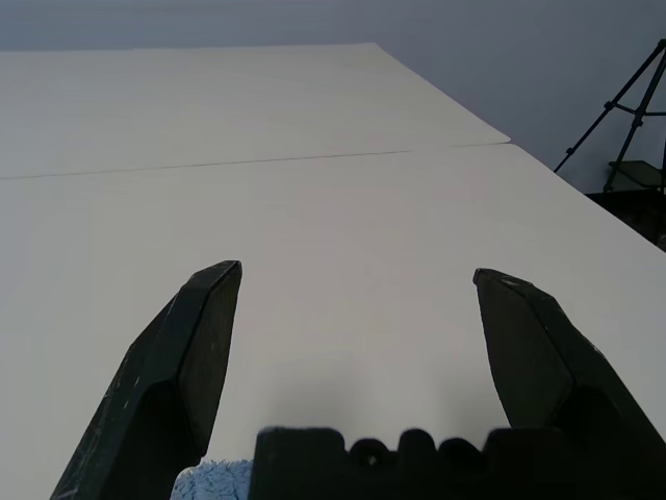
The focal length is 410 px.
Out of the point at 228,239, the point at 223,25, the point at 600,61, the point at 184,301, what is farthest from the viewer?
the point at 600,61

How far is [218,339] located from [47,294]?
0.645 ft

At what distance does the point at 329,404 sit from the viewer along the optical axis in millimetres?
174

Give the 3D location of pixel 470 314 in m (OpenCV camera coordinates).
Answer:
(0.074, 0.033, 0.210)

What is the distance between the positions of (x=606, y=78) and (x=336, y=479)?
61.06 inches

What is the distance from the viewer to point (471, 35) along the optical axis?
3.441ft

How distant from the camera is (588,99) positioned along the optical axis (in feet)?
4.12

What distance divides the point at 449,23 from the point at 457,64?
0.11 meters

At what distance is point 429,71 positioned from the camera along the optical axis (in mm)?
1074

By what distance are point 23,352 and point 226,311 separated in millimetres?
164

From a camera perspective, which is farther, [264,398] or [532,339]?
[264,398]

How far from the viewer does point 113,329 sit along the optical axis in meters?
0.21

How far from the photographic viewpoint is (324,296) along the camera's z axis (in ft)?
0.74

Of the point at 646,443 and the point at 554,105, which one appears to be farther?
the point at 554,105

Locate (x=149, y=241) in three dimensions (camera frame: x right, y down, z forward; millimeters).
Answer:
(-120, -6, 276)

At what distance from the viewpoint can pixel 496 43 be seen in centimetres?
107.9

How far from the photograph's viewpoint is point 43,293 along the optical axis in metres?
0.24

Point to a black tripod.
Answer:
(638, 116)
